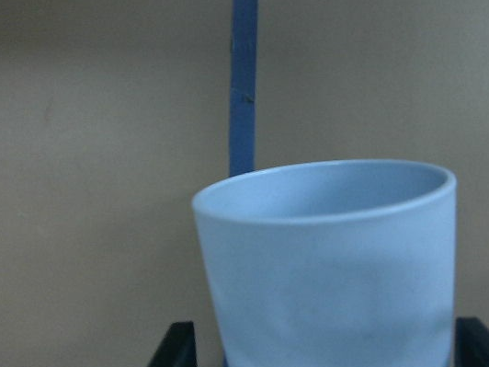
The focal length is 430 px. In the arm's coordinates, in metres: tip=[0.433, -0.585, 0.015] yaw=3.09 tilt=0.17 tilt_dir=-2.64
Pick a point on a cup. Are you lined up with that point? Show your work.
Cup: pixel (328, 255)
Going straight down, the gripper lands at: (322, 329)
Error right in the image ≈ -0.001 m
Error up in the image ≈ 0.032 m
Image right, in the arm's axes = (cos(yaw), sin(yaw)) = (cos(3.09), sin(3.09)) = (-0.999, 0.052)
Image up, in the arm's axes = (-sin(yaw), cos(yaw)) = (-0.052, -0.999)
Move = error right * image right + error up * image up = -0.001 * (-0.999, 0.052) + 0.032 * (-0.052, -0.999) = (-0.001, -0.032) m
Goal = tip + move = (0.433, -0.585) + (-0.001, -0.032) = (0.432, -0.617) m
Distance to move = sqrt((-0.001)^2 + (-0.032)^2) = 0.032 m
Lined up (within 0.02 m)? 0.032 >= 0.02, so no
